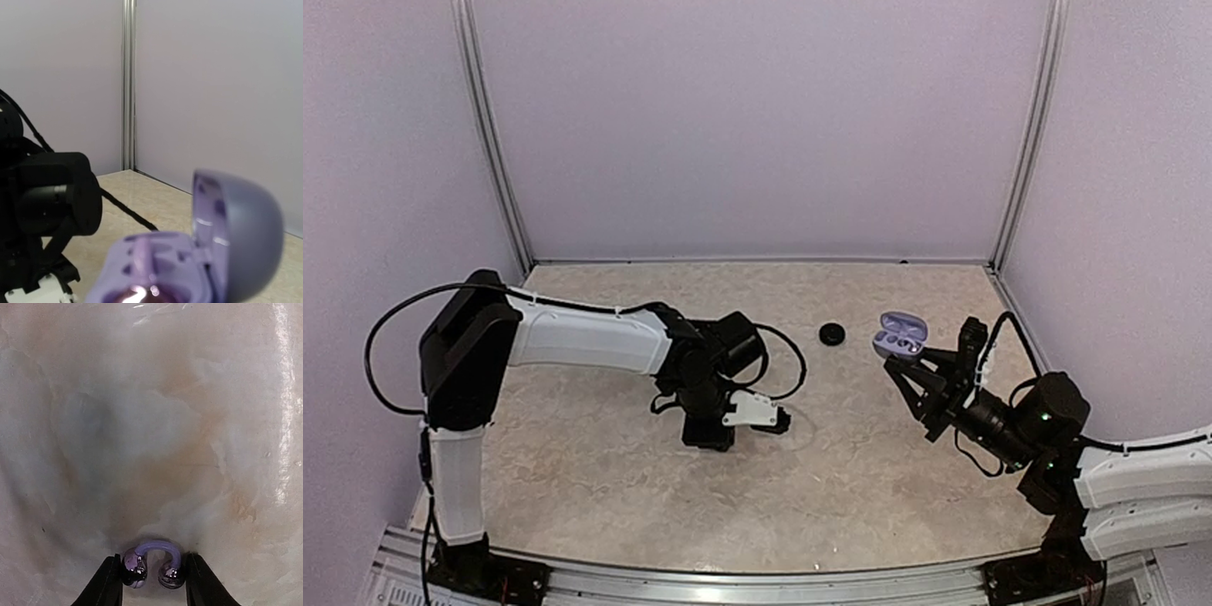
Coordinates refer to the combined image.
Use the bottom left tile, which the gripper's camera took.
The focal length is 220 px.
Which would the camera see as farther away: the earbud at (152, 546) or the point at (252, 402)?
My answer is the earbud at (152, 546).
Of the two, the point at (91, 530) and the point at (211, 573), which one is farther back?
The point at (91, 530) is further.
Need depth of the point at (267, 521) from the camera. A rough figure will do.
8cm.
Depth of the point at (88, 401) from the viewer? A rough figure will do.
That's 8cm.
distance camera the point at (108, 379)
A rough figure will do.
Somewhere near 7cm.
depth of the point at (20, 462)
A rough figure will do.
Depth: 9cm.
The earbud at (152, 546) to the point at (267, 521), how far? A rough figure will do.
Looks like 5cm.
